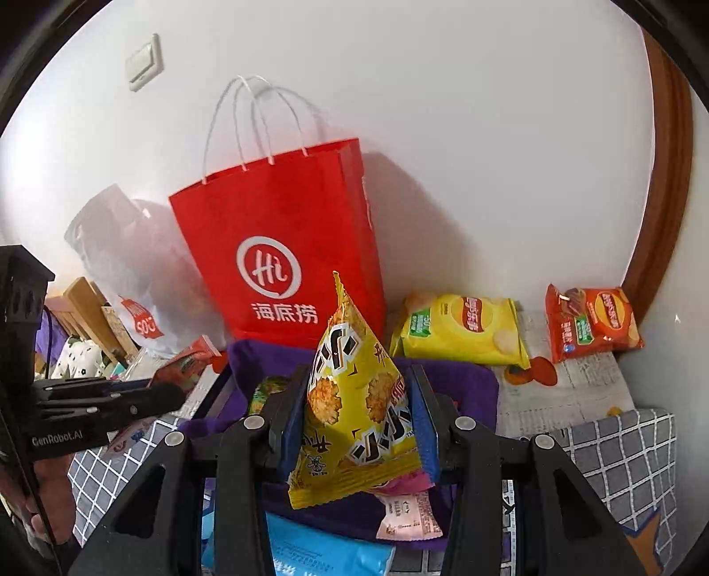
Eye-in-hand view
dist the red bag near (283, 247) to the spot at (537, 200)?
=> 33.1 cm.
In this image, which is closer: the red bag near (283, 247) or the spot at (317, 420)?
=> The spot at (317, 420).
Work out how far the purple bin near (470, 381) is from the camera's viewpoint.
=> 28.5 cm.
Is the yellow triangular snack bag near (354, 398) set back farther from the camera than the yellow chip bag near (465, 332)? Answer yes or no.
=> No.
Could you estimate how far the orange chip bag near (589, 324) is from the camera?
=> 29.4 cm.
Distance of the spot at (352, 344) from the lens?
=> 8.9 cm.
